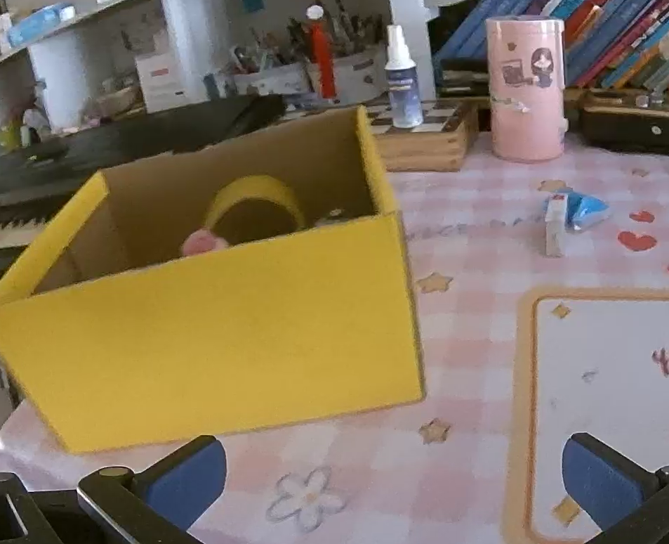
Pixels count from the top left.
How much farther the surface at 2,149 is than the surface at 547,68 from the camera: 673 millimetres.
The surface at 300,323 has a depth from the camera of 262 millimetres.
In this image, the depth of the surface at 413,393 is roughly 293 millimetres.
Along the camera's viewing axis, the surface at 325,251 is 241 millimetres out.
